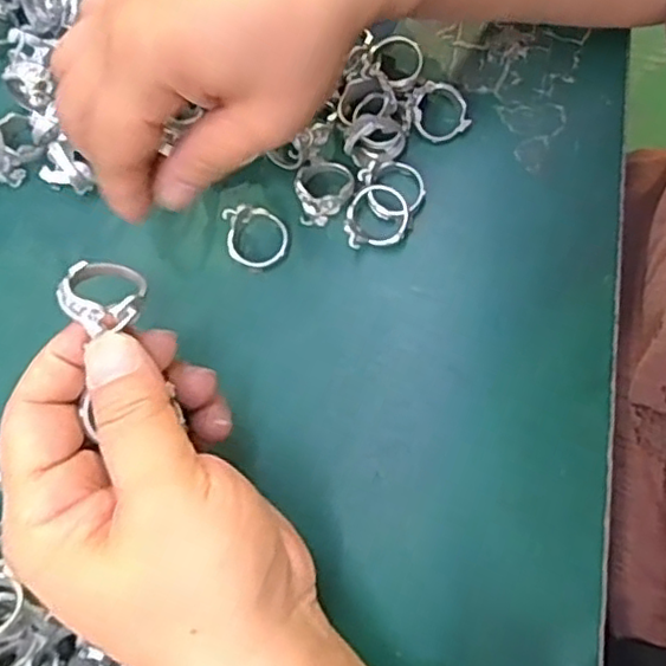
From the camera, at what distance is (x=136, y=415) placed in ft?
0.71

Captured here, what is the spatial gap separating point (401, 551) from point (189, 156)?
16.5 centimetres

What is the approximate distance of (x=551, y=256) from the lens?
29.1cm

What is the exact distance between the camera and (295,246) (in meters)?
0.30

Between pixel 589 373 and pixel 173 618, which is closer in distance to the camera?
pixel 173 618

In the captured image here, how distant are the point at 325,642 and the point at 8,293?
7.64 inches

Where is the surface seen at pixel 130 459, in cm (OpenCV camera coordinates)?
(-5.3, 3.1, 21.1)

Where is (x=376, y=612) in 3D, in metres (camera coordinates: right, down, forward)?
(0.019, 0.098, 0.285)

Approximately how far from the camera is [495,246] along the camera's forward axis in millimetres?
295

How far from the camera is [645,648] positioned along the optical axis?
0.29 meters

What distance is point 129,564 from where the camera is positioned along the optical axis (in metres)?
0.21

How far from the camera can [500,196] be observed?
11.68 inches

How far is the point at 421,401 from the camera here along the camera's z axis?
0.953 ft

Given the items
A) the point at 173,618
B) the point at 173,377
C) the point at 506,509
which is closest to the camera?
the point at 173,618

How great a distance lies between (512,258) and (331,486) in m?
0.12

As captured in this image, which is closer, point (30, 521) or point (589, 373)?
point (30, 521)

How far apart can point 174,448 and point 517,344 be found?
143 mm

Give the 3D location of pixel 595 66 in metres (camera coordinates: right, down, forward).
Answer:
(0.122, -0.123, 0.297)

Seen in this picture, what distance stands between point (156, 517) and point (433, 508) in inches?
4.55

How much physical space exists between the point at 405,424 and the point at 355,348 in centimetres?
3.6

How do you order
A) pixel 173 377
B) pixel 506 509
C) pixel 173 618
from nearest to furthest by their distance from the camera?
1. pixel 173 618
2. pixel 173 377
3. pixel 506 509

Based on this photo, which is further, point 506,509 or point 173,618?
point 506,509

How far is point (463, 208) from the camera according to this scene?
0.30m
